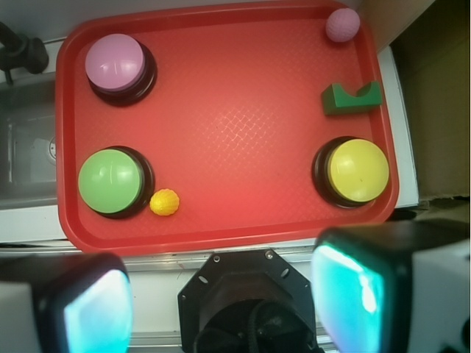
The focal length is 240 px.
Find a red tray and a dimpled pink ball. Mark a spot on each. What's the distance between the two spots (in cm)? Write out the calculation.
Red tray: pixel (221, 147), depth ≈ 30.6 cm
Dimpled pink ball: pixel (342, 24), depth ≈ 28.7 cm
Difference in the image plane ≈ 21.6 cm
Depth difference = 30.6 − 28.7 = 1.9 cm
Total distance = √(difference in the image plane² + depth difference²) = √(21.6² + 1.9²) = 21.7 cm
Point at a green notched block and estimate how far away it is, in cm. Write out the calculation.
Location: (350, 98)
Edge pixels: (321, 99), (382, 96)
Apparent size = √((382 − 321)² + (99 − 96)²) = 61 px
Real size ≈ 7.1 cm
Depth = focal length × real size ÷ apparent size = 240 × 7.1 ÷ 61 = 27.9 cm
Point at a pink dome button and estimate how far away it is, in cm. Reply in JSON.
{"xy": [115, 62], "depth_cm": 28.5}
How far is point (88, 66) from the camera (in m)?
0.287
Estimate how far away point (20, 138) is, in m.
0.310
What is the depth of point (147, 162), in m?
0.297
